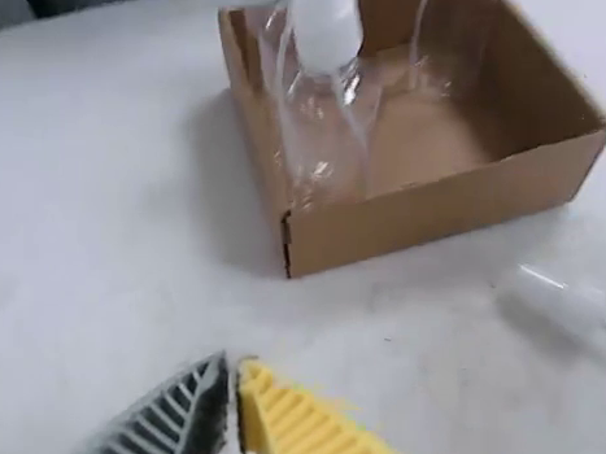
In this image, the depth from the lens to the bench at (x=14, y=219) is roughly 36.6 cm.
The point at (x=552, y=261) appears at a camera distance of 33.1 cm.
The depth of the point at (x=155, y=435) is 9.7 cm.
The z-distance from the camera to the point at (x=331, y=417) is 10.8 cm.
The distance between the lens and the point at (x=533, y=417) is 28.4 cm.
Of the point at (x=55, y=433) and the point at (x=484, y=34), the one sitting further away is the point at (x=484, y=34).
